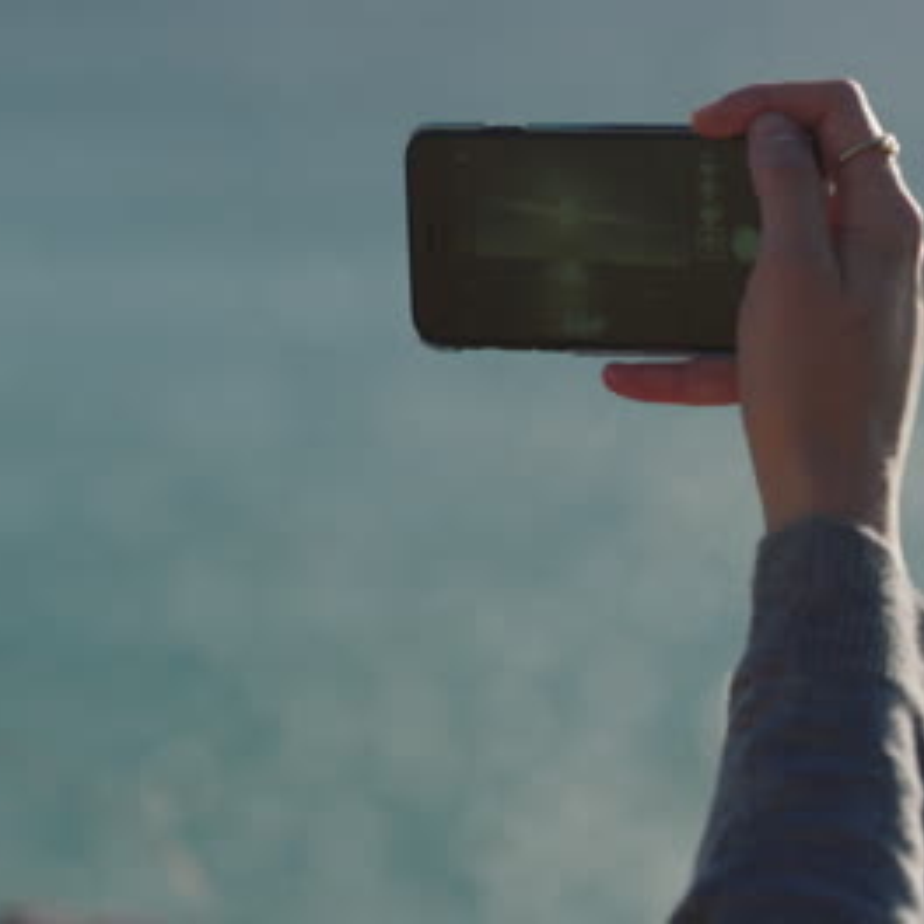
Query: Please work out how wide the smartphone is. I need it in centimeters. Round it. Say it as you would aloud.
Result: seven centimetres
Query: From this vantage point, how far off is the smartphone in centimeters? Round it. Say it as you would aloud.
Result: ninety-seven centimetres
